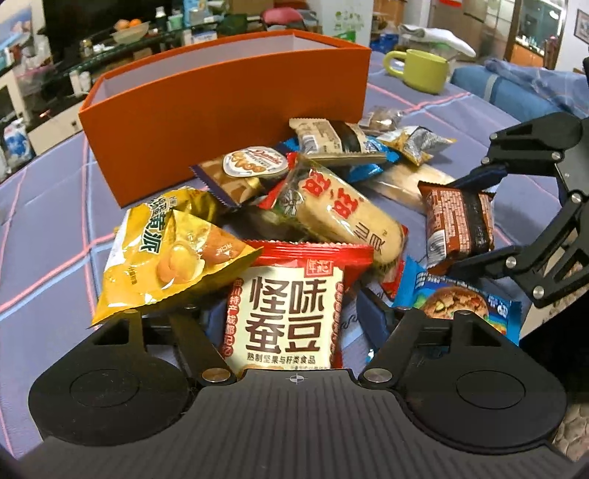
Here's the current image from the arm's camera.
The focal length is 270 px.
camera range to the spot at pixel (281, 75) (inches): 8
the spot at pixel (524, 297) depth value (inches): 6
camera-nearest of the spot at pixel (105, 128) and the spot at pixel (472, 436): spot at pixel (472, 436)
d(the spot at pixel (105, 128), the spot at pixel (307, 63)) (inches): 7
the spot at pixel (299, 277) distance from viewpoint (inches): 5
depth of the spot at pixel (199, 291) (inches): 5
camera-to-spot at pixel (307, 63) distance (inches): 9
